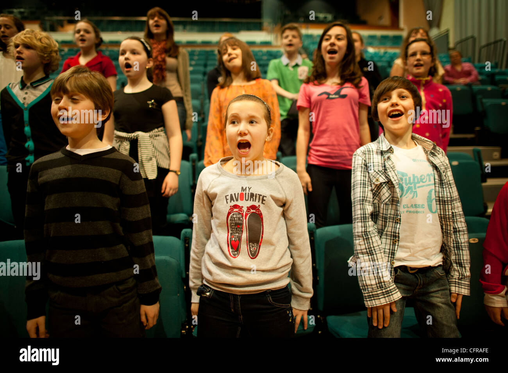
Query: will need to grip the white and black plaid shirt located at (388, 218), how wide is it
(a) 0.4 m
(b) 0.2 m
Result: (a)
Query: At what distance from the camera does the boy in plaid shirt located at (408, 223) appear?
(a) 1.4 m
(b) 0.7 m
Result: (a)
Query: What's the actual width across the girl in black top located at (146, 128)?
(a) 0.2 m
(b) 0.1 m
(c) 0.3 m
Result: (c)
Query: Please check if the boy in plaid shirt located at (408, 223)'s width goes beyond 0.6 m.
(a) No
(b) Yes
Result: (a)
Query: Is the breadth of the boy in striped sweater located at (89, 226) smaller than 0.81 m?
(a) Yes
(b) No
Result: (a)
